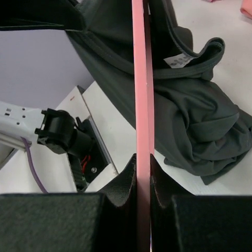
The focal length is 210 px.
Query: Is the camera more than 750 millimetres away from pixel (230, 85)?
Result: no
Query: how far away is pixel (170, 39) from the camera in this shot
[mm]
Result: 183
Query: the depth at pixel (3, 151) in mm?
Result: 976
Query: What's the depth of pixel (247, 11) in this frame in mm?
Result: 399
